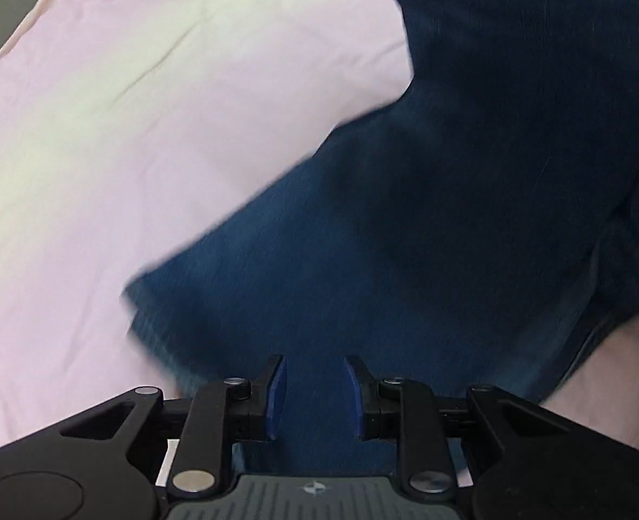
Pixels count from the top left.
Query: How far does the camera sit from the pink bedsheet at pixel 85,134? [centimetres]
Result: Around 39.0 cm.
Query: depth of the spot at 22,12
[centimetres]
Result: That's 58.0 cm.
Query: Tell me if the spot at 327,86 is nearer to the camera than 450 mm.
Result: yes
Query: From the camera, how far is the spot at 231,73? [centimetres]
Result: About 37.5 cm from the camera.
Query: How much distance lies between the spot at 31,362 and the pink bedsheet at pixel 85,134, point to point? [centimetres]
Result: They're about 25.5 cm apart.
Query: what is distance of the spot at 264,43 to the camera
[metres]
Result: Maybe 0.380 m.
